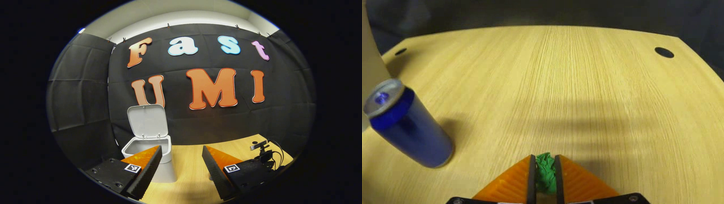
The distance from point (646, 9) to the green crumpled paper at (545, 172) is 50.3 cm.
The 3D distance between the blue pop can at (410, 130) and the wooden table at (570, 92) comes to 21.8 cm.
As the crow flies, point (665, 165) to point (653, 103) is 11.4 cm.
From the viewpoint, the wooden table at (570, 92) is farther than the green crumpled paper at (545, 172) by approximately 11.7 cm.
